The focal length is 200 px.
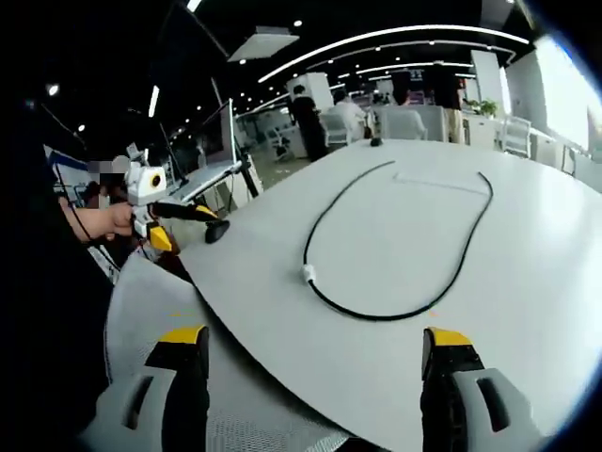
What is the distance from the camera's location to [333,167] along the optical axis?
79.6 centimetres

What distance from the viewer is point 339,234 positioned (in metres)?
0.410

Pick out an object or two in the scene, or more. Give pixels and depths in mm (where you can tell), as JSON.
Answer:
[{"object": "white table", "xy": [527, 312]}, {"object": "black cable", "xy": [376, 317]}, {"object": "power strip", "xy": [441, 185], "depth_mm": 454}]

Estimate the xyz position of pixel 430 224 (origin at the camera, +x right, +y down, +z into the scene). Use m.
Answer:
(0.241, -0.019, 0.346)

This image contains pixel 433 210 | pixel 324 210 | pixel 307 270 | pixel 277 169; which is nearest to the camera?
pixel 307 270

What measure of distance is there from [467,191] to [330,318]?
0.468m

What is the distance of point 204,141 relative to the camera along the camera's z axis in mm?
755

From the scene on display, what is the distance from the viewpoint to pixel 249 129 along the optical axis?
15.378ft

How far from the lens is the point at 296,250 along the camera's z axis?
1.332 ft

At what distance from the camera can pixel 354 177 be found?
2.101ft

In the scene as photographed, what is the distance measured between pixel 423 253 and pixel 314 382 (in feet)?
0.846

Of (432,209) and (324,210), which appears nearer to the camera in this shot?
(432,209)

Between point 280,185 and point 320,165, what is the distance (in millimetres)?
227

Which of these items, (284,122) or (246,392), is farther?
(284,122)

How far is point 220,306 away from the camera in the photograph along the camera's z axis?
0.330 meters

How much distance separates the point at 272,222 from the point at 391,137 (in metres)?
1.028

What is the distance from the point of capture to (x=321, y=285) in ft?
1.025

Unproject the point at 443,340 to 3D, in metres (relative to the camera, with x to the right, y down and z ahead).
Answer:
(0.071, 0.057, 0.077)
